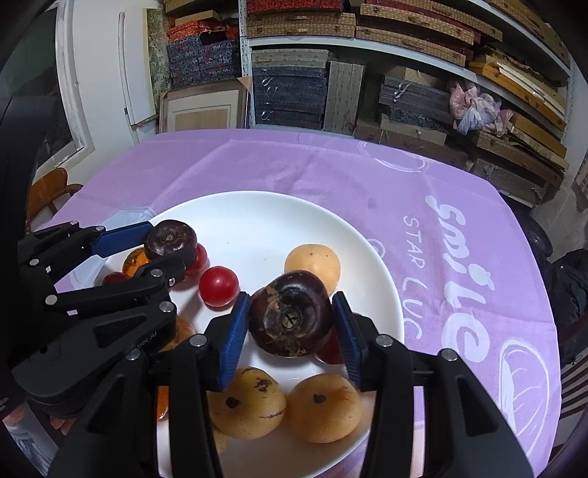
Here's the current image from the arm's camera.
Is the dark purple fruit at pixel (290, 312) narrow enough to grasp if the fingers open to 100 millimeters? Yep
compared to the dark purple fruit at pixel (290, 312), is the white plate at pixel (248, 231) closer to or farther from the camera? farther
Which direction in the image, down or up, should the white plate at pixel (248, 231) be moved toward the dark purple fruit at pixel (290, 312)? down
